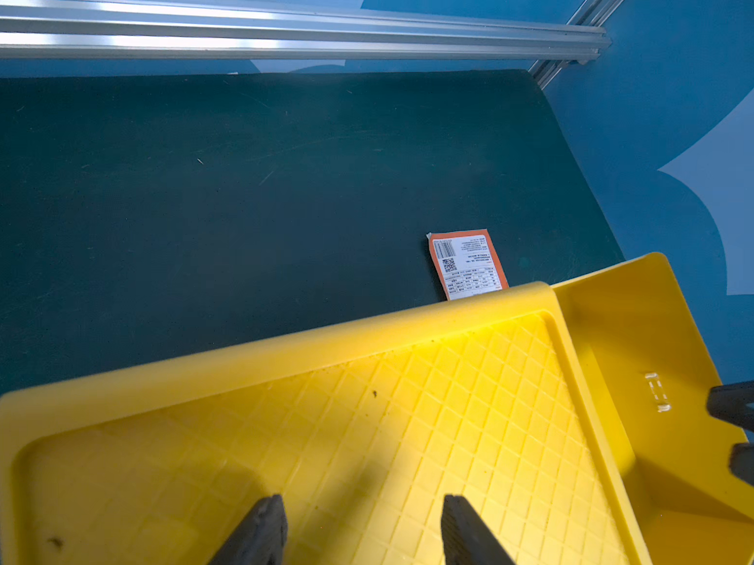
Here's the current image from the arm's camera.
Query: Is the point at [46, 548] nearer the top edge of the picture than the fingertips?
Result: No.
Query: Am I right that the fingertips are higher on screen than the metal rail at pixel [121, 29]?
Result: No.
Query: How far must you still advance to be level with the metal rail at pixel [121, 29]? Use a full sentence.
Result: Depth-wise, along the approach, the metal rail at pixel [121, 29] lies in front of the fingers by 0.280 m.
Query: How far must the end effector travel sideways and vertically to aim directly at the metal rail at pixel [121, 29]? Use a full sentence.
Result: The horizontal and vertical correction to target the metal rail at pixel [121, 29] is 0.201 m left and 0.160 m up.
